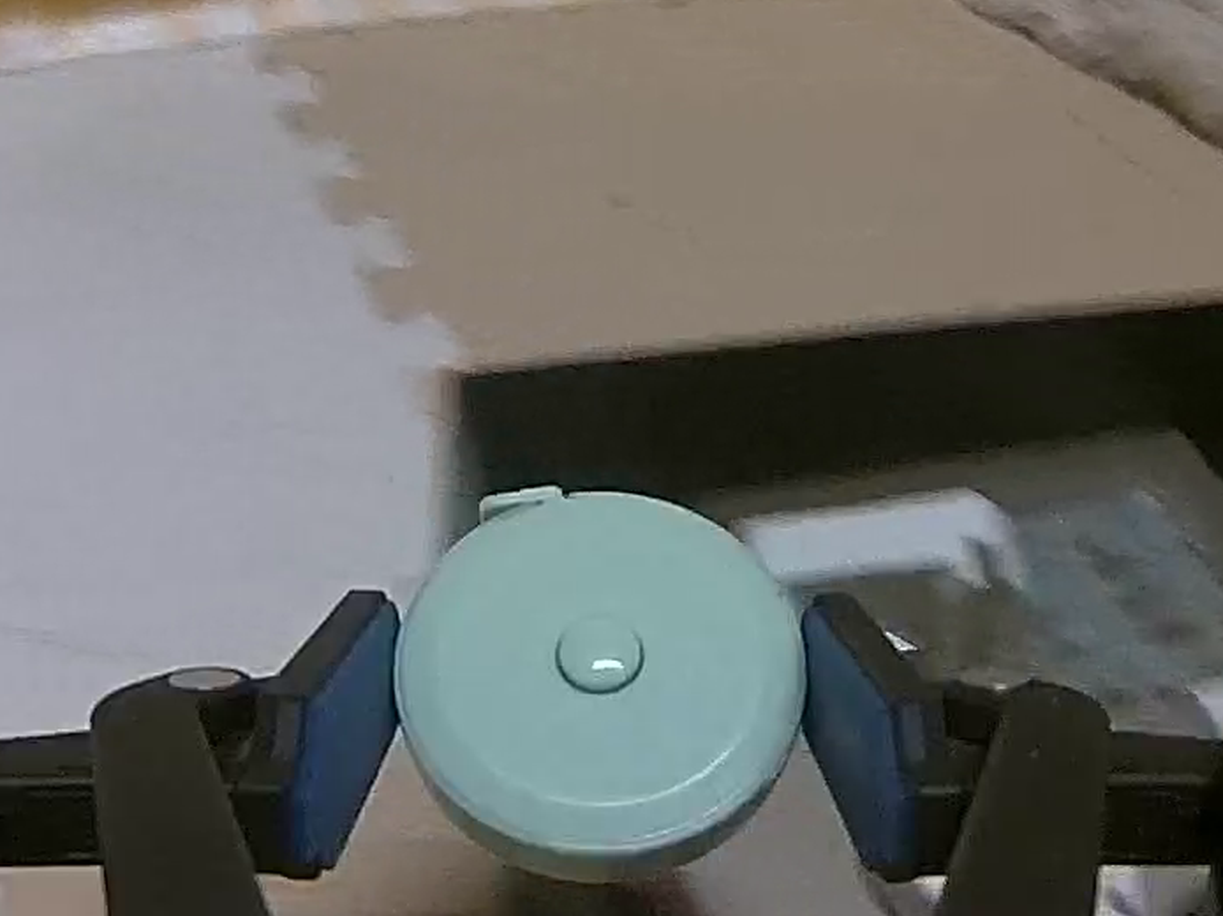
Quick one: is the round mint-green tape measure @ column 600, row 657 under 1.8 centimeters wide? No.
